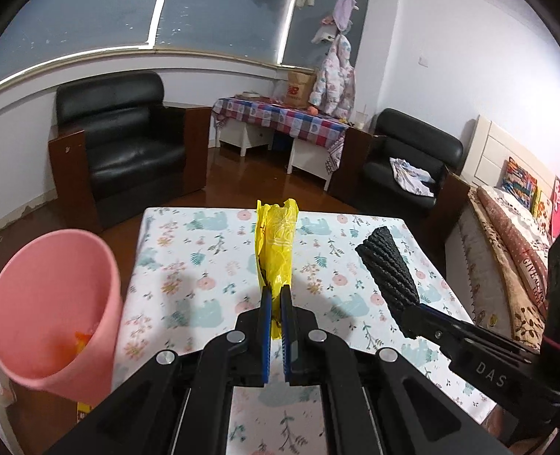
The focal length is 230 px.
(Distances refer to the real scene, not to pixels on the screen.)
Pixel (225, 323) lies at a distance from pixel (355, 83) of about 2.16 meters.
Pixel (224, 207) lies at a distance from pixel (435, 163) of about 1.63 meters.
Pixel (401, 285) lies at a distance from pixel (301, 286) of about 0.15 meters.
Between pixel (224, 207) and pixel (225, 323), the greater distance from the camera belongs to pixel (224, 207).
